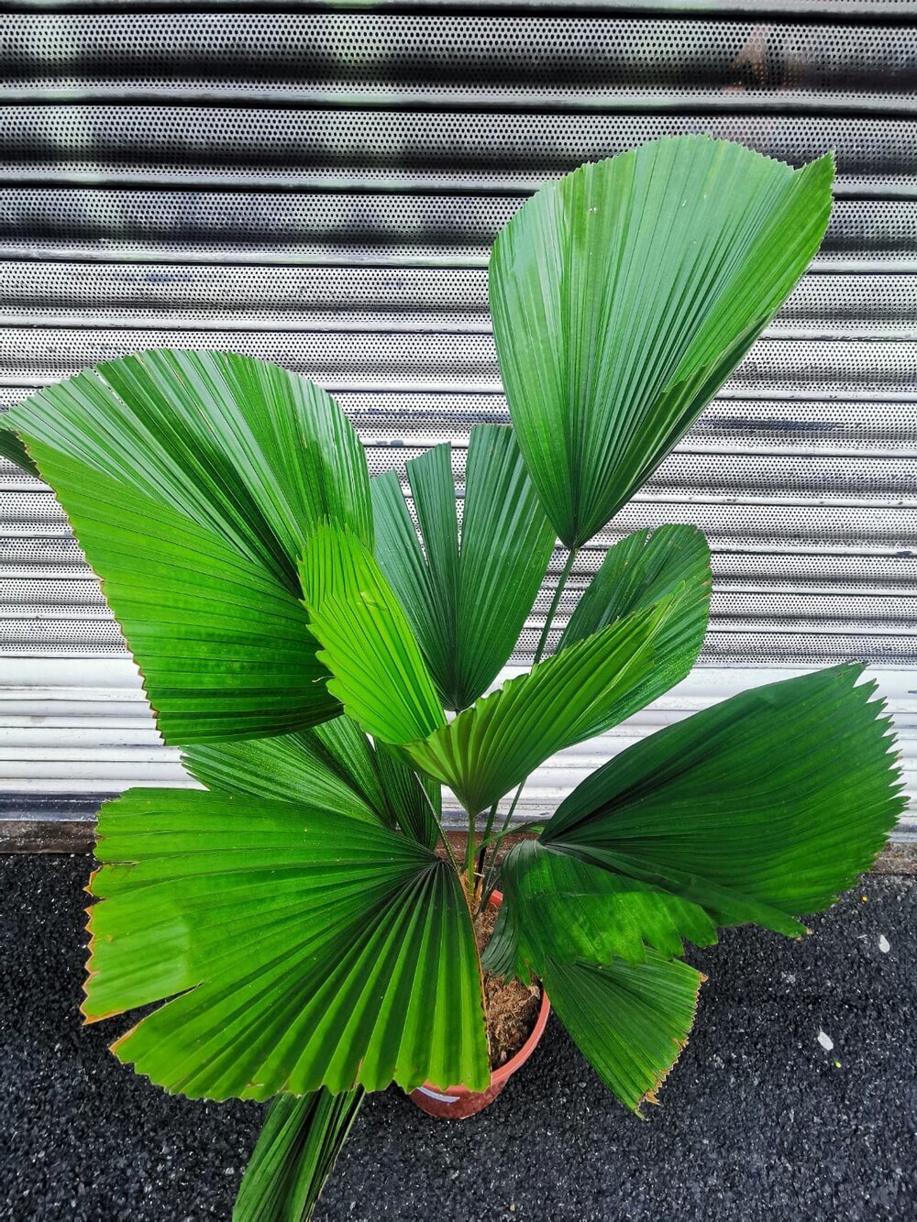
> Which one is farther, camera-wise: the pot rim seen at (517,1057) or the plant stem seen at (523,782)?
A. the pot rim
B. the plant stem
A. the pot rim
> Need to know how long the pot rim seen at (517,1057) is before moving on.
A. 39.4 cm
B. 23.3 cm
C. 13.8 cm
B. 23.3 cm
